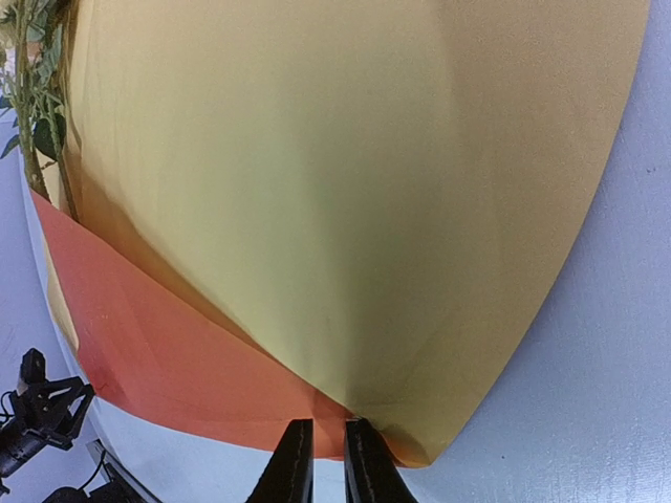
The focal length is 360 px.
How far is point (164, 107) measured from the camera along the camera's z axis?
0.119 meters

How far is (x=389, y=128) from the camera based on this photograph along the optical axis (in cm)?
7.1

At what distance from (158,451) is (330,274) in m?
0.274

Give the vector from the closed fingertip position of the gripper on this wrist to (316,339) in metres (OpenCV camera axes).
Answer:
(-0.005, -0.027, 0.004)

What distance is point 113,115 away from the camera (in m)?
0.151

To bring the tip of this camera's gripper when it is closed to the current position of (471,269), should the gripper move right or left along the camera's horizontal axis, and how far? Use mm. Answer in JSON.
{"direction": "right", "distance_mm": 26}

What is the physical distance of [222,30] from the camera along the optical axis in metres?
0.093

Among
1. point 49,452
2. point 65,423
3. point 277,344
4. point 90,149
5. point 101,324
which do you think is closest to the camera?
point 277,344

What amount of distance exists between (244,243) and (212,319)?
0.040m

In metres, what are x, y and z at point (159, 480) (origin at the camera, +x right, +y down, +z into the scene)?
(-0.177, 0.242, 0.301)

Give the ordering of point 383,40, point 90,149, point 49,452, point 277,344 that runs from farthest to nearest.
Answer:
point 49,452
point 90,149
point 277,344
point 383,40

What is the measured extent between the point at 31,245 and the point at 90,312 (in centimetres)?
61.0

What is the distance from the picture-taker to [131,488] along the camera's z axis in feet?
1.385

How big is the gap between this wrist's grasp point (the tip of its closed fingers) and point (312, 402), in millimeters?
13

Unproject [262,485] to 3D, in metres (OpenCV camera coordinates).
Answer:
(-0.013, 0.047, 0.062)

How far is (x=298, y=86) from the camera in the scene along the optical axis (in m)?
0.082

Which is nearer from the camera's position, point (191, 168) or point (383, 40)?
point (383, 40)

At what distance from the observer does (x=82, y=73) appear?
172mm

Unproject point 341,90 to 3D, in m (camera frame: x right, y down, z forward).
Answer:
(0.003, -0.036, 0.075)

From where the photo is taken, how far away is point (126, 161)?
148 mm

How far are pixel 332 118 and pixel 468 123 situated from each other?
31mm

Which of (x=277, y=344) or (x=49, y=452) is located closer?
(x=277, y=344)

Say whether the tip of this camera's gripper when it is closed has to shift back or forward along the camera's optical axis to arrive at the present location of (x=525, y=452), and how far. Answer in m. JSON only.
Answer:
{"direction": "back", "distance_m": 0.028}

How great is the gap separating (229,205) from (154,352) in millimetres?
110

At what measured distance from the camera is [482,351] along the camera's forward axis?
68 mm

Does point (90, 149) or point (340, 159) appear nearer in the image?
point (340, 159)
